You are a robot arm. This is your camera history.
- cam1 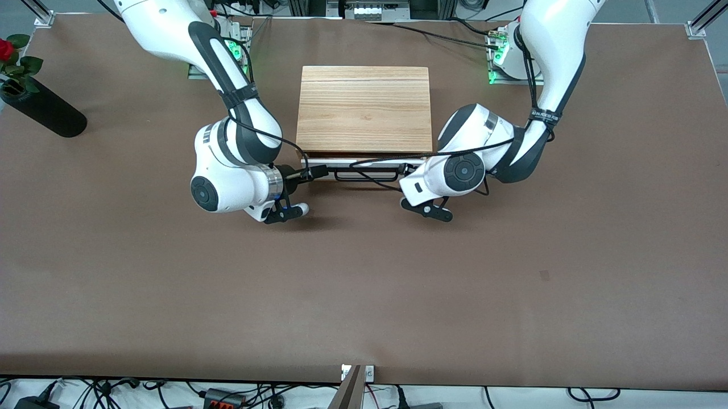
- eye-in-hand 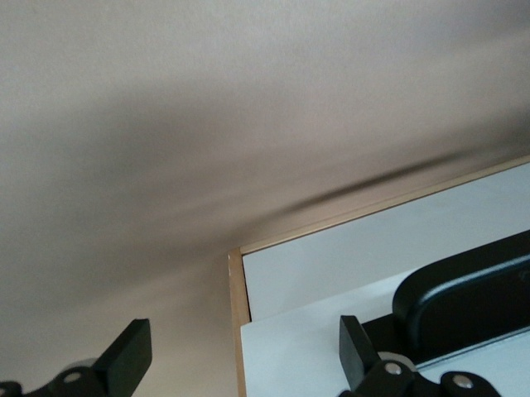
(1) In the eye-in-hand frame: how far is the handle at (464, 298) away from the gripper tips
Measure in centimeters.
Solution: 10.2cm.
